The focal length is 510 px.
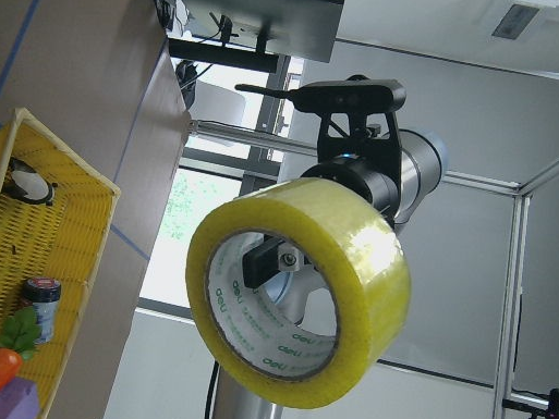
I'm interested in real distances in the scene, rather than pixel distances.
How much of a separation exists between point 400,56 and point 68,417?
2.682m

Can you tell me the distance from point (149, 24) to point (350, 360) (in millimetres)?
875

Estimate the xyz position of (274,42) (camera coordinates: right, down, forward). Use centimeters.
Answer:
(-1.3, -38.8, 118.4)

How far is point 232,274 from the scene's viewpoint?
287 mm

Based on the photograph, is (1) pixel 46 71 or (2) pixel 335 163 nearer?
(2) pixel 335 163

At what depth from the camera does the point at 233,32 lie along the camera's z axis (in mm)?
1161

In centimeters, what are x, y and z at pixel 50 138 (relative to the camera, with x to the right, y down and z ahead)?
(-24.9, -7.7, 54.3)

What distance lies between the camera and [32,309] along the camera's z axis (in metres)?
0.630

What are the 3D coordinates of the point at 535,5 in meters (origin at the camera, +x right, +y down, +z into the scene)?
(1.173, -0.935, 2.377)

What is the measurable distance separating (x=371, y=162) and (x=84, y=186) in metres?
0.455

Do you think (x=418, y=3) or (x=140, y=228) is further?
(x=418, y=3)

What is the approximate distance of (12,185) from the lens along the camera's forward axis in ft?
1.831

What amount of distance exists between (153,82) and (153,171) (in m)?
0.220

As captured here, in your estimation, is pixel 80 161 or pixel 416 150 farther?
pixel 80 161

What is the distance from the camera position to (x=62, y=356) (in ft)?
2.310

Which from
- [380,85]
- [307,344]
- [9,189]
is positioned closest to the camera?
[307,344]

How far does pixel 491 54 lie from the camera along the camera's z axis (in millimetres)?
2927

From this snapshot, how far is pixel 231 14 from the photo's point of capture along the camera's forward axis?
41.03 inches

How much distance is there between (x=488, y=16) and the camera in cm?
254.0

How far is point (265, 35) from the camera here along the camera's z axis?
1126mm

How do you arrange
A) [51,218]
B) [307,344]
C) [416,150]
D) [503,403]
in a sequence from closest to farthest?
[307,344] → [416,150] → [51,218] → [503,403]

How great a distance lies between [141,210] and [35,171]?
1.858ft

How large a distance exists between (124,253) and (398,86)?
2.781 ft
